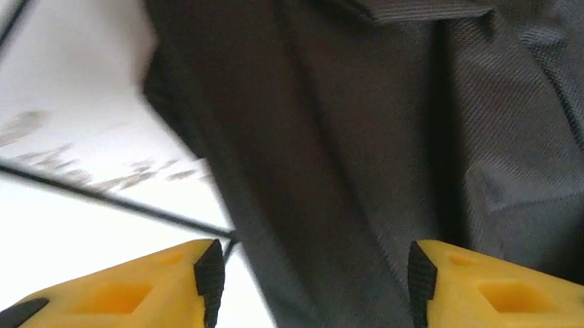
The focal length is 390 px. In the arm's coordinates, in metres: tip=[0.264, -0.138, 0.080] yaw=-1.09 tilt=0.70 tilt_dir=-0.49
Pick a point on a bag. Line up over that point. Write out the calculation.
Bag: at (390, 56)
Going straight down, the gripper lands at: (228, 202)
Error right in the image ~ 0.063 m
Error up in the image ~ 0.054 m
Image right, in the arm's axes = (cos(yaw), sin(yaw)) = (cos(-1.09), sin(-1.09)) = (0.462, -0.887)
Image up, in the arm's axes = (-sin(yaw), cos(yaw)) = (0.887, 0.462)
Move = error right * image right + error up * image up = 0.063 * (0.462, -0.887) + 0.054 * (0.887, 0.462) = (0.077, -0.031) m
Goal = tip + move = (0.264, -0.138) + (0.077, -0.031) = (0.341, -0.169) m
Length of the move = sqrt(0.077**2 + (-0.031)**2) = 0.083 m
Already lined up (within 0.02 m)? 0.083 >= 0.02, so no
